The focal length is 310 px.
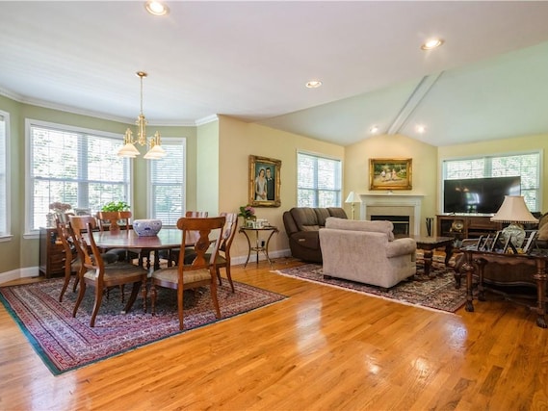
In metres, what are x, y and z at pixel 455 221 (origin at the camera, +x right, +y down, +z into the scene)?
(4.01, 0.36, 7.05)

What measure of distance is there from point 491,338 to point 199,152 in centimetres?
474

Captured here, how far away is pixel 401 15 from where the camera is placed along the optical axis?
7.88ft

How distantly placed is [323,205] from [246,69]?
15.0 ft

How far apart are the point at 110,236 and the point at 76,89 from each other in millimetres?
2113

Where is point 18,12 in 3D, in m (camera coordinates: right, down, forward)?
(-1.95, -1.48, 2.29)

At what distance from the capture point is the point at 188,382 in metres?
1.87

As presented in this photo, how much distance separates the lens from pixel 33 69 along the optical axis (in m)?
3.32

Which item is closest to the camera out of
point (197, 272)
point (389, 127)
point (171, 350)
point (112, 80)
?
point (171, 350)

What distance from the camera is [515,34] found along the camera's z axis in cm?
271

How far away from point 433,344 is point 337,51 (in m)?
2.68

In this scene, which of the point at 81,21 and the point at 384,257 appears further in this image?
the point at 384,257

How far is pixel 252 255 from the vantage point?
18.6 feet

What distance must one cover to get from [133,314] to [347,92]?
144 inches

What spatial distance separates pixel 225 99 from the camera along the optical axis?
4.38 m

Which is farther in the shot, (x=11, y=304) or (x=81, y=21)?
(x=11, y=304)

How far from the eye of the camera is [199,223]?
264 cm

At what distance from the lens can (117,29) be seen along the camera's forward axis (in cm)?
253

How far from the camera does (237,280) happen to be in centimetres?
426

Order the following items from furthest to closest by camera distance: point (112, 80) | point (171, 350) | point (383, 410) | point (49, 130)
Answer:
1. point (49, 130)
2. point (112, 80)
3. point (171, 350)
4. point (383, 410)

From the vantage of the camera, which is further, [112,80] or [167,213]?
[167,213]

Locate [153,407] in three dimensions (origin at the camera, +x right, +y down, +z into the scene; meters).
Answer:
(-0.64, 1.08, 1.63)

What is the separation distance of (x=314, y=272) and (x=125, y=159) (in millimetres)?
3759
